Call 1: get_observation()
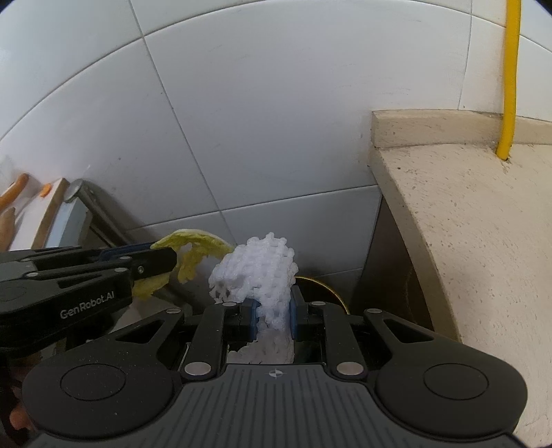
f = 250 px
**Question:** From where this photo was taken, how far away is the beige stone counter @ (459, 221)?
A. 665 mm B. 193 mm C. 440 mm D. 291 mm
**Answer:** B.

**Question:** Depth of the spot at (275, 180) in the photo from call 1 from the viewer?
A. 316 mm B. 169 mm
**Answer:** A.

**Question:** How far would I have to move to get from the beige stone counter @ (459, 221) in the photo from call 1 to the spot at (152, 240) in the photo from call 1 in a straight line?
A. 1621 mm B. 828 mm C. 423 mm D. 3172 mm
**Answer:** C.

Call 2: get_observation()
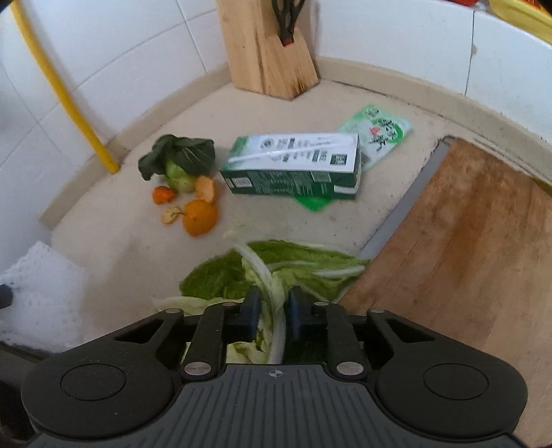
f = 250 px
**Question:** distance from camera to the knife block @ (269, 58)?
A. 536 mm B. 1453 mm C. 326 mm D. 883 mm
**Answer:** C.

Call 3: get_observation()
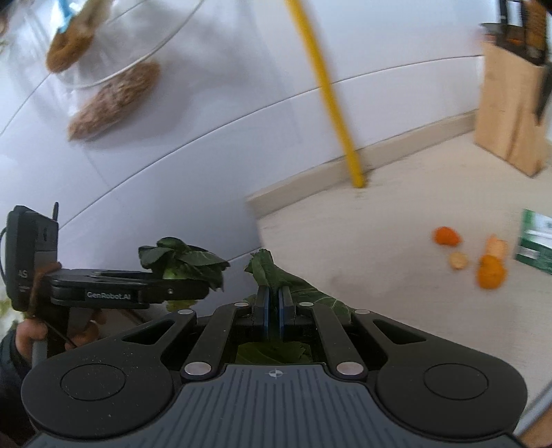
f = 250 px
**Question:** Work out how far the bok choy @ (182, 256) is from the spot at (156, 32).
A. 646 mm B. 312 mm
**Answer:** B.

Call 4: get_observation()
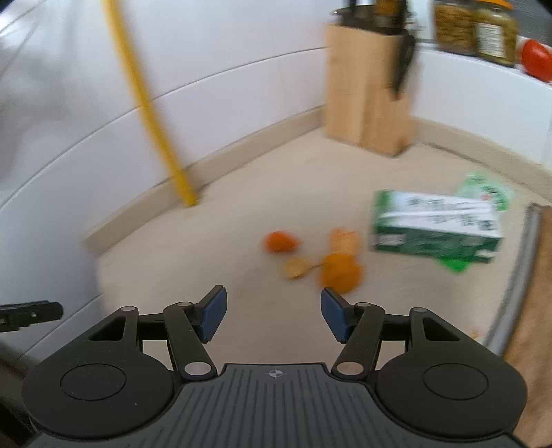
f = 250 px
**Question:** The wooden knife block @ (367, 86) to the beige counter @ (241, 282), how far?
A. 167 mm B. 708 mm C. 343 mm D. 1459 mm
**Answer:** C.

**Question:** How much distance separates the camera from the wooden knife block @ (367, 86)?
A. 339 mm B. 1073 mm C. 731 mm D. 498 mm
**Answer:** A.

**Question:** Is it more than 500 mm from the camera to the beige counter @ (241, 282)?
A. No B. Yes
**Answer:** A.

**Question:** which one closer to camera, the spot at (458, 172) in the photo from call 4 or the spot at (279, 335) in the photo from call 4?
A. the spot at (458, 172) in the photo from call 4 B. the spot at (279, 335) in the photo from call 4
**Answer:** B.

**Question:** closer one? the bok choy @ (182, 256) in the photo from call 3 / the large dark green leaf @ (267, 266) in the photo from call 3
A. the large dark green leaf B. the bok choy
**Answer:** A.

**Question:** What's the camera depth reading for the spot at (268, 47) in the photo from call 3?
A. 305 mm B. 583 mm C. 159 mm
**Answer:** A.

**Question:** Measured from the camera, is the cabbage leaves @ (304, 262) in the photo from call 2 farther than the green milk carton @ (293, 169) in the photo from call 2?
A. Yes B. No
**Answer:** B.

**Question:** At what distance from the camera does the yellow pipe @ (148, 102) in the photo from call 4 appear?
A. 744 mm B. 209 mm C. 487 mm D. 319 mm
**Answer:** D.

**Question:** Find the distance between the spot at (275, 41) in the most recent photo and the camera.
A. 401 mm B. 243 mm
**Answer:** A.

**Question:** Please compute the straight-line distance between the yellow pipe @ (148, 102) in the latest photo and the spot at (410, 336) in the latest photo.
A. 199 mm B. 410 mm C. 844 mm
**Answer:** B.

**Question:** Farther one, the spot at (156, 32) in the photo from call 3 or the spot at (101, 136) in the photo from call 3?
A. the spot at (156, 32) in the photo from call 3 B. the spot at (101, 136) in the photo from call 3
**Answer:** B.

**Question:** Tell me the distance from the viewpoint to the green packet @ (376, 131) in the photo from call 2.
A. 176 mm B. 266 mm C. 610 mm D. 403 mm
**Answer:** B.

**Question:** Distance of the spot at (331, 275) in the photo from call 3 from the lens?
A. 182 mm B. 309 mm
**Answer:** B.

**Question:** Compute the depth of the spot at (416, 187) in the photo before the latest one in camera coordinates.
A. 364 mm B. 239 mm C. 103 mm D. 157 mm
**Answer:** A.

